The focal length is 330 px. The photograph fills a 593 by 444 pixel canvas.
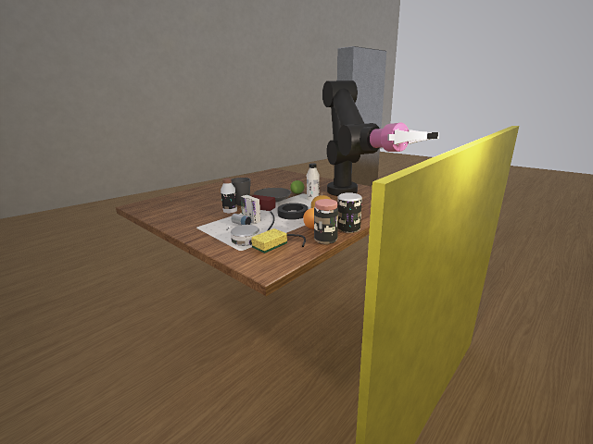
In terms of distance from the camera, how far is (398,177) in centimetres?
48.5

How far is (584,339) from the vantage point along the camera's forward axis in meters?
1.410

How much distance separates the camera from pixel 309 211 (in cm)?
101.7

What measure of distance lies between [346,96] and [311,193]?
0.385 meters

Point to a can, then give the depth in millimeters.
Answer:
(349, 212), 976 millimeters

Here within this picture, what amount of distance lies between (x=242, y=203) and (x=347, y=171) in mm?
482

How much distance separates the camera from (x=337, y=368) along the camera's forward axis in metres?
1.293

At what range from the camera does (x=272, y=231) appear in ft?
3.114

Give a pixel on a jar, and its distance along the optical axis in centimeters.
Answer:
(325, 221), 90.3 centimeters

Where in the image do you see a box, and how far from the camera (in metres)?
(251, 208), 1.078 metres

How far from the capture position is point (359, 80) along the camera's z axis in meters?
2.471

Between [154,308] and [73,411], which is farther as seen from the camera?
[154,308]

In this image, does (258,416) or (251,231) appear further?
(258,416)

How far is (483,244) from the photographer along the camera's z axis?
107.9 cm

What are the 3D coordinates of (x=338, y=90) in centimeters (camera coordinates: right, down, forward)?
(16.2, -50.7, 125.2)

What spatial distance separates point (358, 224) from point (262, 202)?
1.264ft

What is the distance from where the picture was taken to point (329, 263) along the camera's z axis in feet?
6.837

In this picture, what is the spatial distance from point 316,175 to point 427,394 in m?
0.827

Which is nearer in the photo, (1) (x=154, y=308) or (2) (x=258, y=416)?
(2) (x=258, y=416)

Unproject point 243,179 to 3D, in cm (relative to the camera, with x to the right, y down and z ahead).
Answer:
(-21.3, -16.9, 130.5)

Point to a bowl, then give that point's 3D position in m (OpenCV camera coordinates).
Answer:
(274,193), at (-0.092, -0.120, 1.380)
